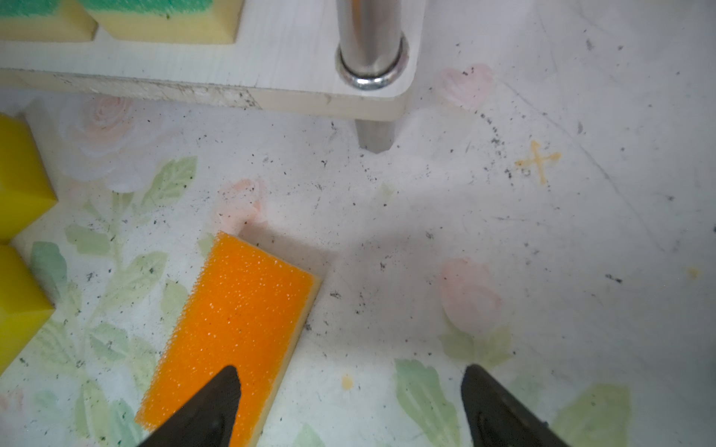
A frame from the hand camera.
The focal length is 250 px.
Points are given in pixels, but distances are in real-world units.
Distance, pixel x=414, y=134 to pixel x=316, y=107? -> 0.08 m or so.
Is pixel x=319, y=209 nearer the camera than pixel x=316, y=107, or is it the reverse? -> Pixel x=316, y=107 sits closer.
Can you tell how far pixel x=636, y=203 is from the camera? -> Somewhere near 0.14 m.
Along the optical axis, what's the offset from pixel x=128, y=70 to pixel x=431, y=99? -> It's 0.04 m farther away.
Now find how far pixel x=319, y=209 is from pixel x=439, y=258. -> I get 0.08 m.
